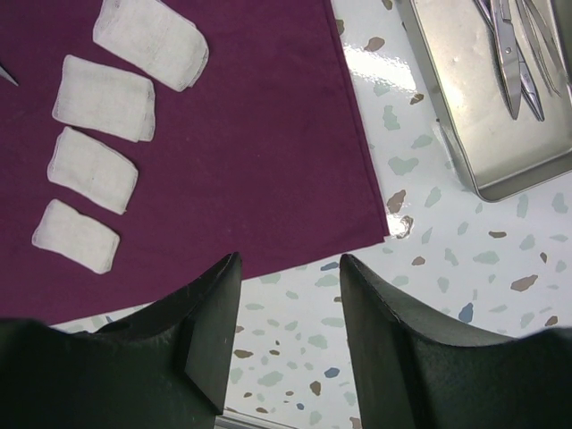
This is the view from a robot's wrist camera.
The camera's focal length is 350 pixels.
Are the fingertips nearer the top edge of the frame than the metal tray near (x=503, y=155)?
No

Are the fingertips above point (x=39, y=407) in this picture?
Yes

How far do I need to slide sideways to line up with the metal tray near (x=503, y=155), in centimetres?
15.7 cm to the right

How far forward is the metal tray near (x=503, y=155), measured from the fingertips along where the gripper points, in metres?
About 0.120 m

